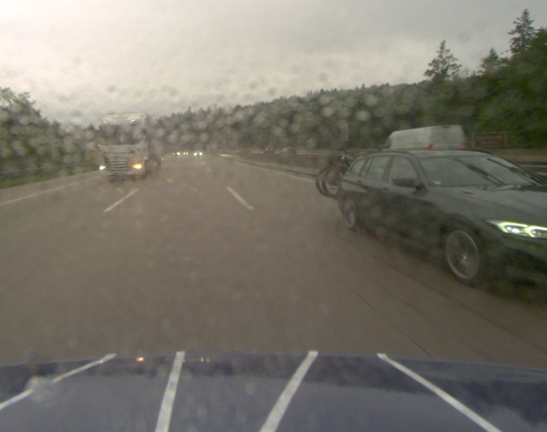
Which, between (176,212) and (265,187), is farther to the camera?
(265,187)

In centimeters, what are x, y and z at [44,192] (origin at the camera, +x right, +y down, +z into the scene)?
(-988, -86, 1520)

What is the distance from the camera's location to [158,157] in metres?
29.9

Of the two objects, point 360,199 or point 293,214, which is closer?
point 360,199

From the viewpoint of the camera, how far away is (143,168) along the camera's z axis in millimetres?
20709

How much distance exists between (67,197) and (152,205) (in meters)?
4.56

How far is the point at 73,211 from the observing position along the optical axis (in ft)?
33.8

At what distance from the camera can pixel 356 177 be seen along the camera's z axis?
9.46 meters

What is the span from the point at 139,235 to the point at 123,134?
16.5 meters

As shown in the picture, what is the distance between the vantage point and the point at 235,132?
65.1 metres

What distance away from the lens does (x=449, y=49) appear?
86.3 metres

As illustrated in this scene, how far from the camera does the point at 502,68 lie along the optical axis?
78.0 m

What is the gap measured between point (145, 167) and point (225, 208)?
11.9 m

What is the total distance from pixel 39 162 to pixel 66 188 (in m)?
16.0

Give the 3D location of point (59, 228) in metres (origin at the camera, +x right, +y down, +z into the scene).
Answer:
(-4.81, 0.35, 8.08)

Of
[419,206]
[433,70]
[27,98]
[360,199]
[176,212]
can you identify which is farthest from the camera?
[433,70]

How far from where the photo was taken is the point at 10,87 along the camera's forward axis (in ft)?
194

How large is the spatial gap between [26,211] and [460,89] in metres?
84.0

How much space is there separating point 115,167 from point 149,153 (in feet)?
12.0

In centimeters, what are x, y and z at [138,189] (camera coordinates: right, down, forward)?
(-590, -107, 1623)

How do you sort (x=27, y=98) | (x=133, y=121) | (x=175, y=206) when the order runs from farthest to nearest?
(x=27, y=98), (x=133, y=121), (x=175, y=206)

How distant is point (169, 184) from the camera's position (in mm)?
18286

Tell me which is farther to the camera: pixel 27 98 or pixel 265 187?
pixel 27 98
